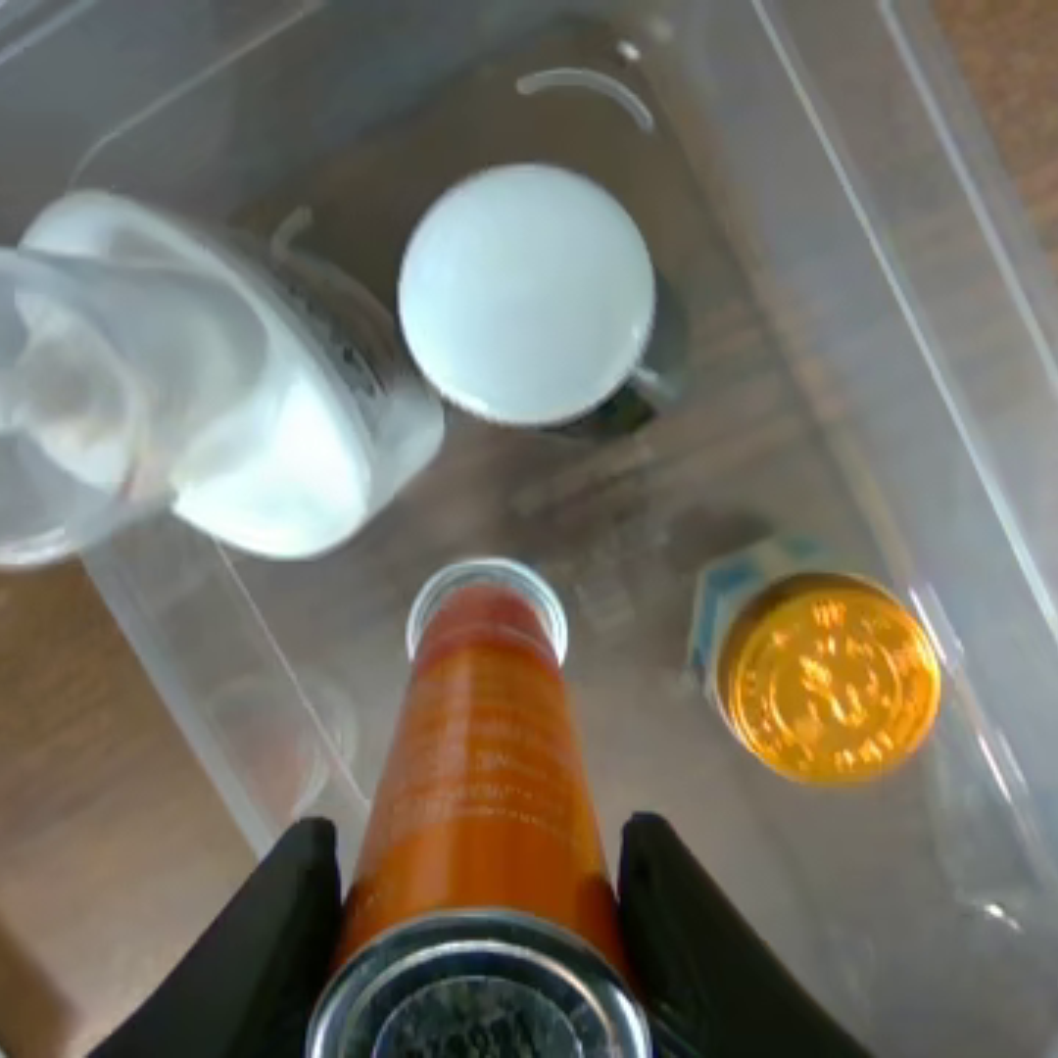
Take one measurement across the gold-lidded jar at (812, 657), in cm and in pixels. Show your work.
Actual size: about 3.9 cm
Endpoints: (735, 735), (883, 587)
Size in pixels = sqrt((883 - 735)^2 + (735 - 587)^2) = 209 px
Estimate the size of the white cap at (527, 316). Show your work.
Actual size: about 2.9 cm
Endpoints: (527, 166), (527, 424)
Size in pixels = 424 - 166 = 258 px
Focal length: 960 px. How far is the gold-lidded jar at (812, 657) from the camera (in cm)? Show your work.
Depth = focal length * actual size / size in pixels = 960 * 3.9 / 209 = 17.9 cm
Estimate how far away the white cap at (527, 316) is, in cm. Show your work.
Depth = focal length * actual size / size in pixels = 960 * 2.9 / 258 = 10.8 cm
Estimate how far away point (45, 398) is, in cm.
9.6
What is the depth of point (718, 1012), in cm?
5.9
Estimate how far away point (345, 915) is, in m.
0.08
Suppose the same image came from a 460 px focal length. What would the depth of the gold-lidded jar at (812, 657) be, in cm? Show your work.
Depth = focal length * actual size / size in pixels = 460 * 3.9 / 209 = 8.6 cm
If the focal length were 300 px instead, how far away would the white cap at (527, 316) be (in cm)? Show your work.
Depth = focal length * actual size / size in pixels = 300 * 2.9 / 258 = 3.4 cm
